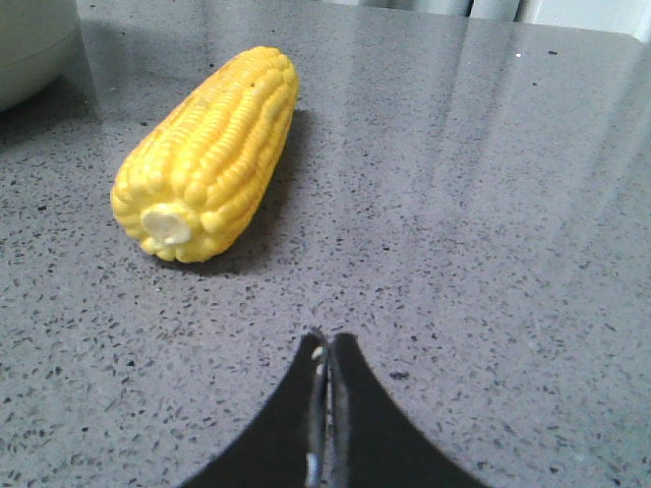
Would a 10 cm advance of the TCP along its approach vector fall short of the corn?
no
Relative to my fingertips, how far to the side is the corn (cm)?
My estimate is 4.3 cm left.
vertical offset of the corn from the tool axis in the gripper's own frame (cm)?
3.5 cm up relative to the gripper axis.
